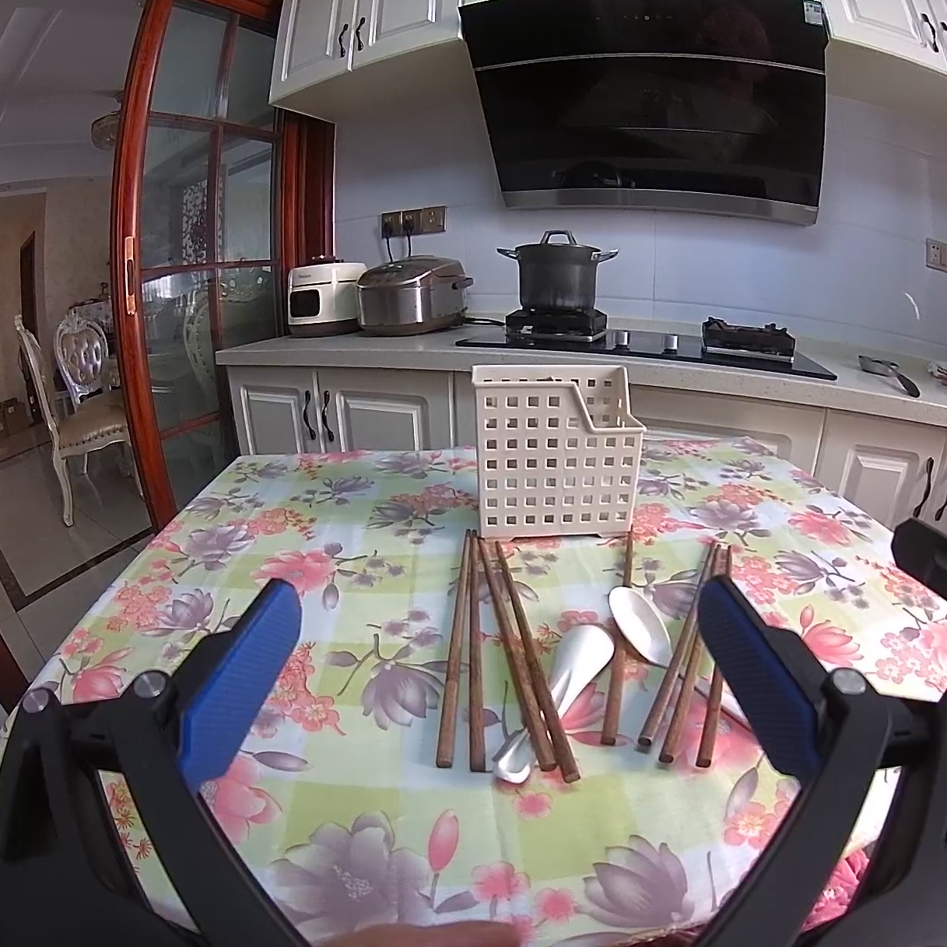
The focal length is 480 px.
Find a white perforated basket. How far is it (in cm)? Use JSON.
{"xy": [560, 436], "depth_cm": 40.1}
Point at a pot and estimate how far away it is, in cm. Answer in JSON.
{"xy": [555, 271], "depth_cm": 104.9}
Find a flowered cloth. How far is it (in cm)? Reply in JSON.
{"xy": [335, 801], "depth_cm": 18.4}
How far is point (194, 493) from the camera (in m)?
1.388
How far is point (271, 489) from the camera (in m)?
0.543
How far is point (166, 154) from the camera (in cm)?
99.2
